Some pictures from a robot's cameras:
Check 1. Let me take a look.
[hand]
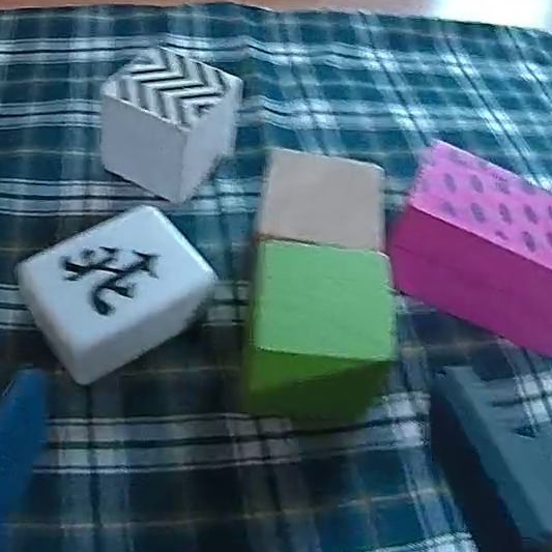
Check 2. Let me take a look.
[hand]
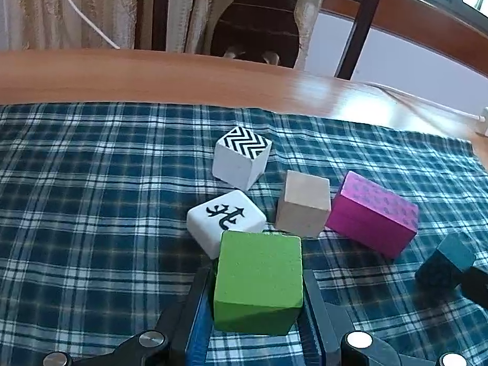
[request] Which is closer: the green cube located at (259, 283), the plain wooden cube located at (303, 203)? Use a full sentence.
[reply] Out of the green cube located at (259, 283) and the plain wooden cube located at (303, 203), closest to the camera is the green cube.
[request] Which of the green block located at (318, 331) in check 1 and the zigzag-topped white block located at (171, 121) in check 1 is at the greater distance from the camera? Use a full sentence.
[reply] Given the green block located at (318, 331) in check 1 and the zigzag-topped white block located at (171, 121) in check 1, the farther one from the lens is the zigzag-topped white block.
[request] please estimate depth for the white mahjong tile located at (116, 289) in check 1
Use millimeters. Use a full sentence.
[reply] The white mahjong tile located at (116, 289) in check 1 lies at roughly 143 millimeters from the camera.
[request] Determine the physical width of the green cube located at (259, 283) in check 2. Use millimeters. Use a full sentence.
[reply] For the green cube located at (259, 283) in check 2, the width is 29 millimeters.
